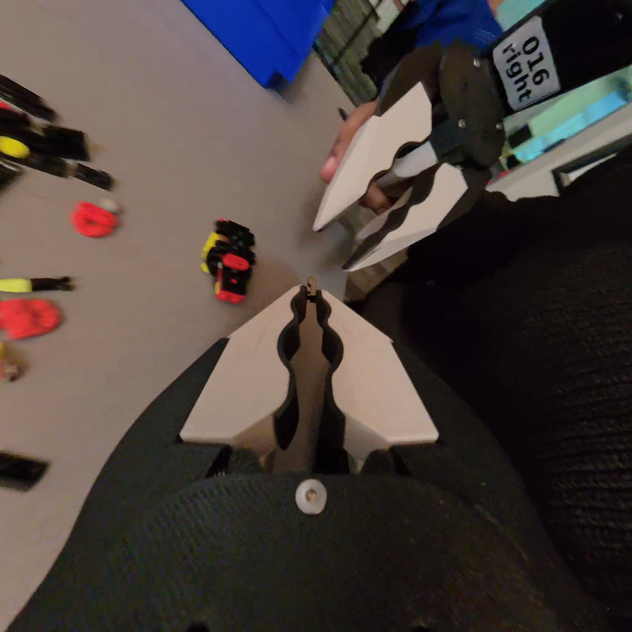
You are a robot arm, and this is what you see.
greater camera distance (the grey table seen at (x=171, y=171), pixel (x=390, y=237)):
the grey table seen at (x=171, y=171)
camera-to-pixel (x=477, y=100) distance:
6.5 inches
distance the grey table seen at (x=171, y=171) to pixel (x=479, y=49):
98.0 inches
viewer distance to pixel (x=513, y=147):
161.6 inches
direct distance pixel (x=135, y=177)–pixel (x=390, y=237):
6.3 inches
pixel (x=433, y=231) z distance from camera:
6.3 inches
